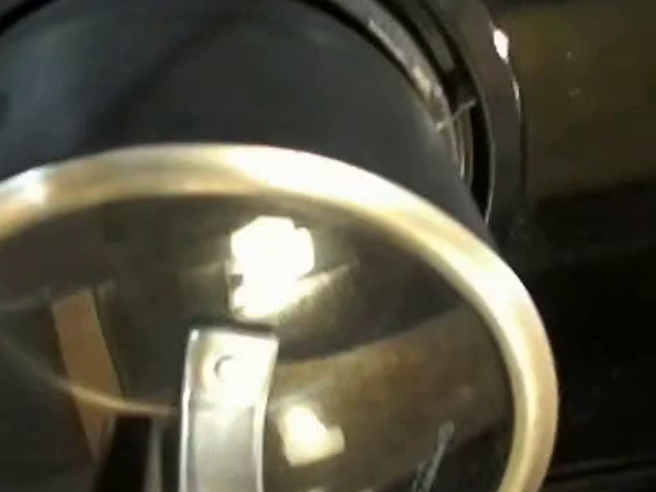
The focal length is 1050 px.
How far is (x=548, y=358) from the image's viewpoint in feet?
0.817

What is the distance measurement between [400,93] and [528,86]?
0.084 m

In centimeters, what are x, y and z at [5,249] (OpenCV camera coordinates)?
(-6.9, 0.1, 21.9)

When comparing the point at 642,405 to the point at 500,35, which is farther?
the point at 642,405

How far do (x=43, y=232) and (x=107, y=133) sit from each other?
25 mm

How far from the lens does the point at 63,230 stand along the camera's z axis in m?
0.221

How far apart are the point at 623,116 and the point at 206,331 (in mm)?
202

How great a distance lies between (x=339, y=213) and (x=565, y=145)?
0.169 m

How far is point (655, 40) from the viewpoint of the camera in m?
0.352

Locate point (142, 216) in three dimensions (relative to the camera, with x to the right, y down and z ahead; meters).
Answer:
(-0.040, -0.006, 0.223)

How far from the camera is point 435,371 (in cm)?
26.6

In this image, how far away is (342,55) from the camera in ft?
0.916

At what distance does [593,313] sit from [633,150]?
0.228 feet

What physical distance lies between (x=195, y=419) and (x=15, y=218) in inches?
2.20

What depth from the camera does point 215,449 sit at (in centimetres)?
21.8

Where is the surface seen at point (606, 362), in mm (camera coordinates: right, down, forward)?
(111, 47, 426)

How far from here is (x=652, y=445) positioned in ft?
1.496

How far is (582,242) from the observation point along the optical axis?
0.392 metres

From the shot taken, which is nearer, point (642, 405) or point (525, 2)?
point (525, 2)

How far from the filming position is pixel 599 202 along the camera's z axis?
38.3 centimetres
